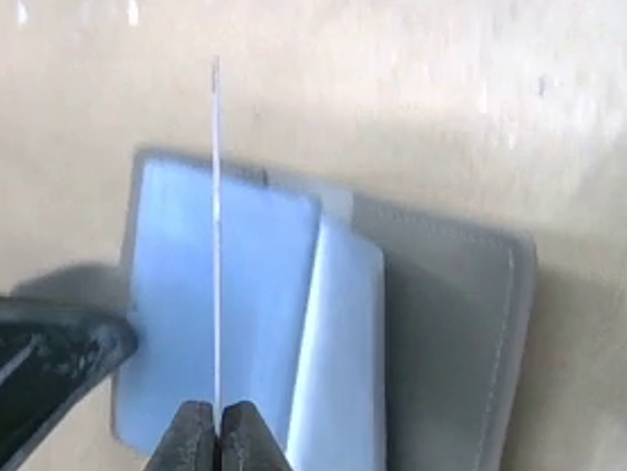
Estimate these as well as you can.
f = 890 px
From the camera's point of view, is pixel (261, 243) or pixel (10, 290) farther away?
Options: pixel (10, 290) | pixel (261, 243)
-> pixel (10, 290)
From the camera's point of view, is pixel (127, 320) or pixel (351, 191) farther away?
Options: pixel (351, 191) | pixel (127, 320)
-> pixel (127, 320)
From the camera's point of view, is pixel (14, 91) or pixel (428, 322) farther away?
Options: pixel (428, 322) | pixel (14, 91)
-> pixel (14, 91)
Could you estimate how far pixel (207, 429) is from the camera?
Options: 86 mm | 127 mm
-> 127 mm
Find the distance between pixel (127, 320) and pixel (207, 429).
Options: 157 mm | 87 mm
-> 157 mm
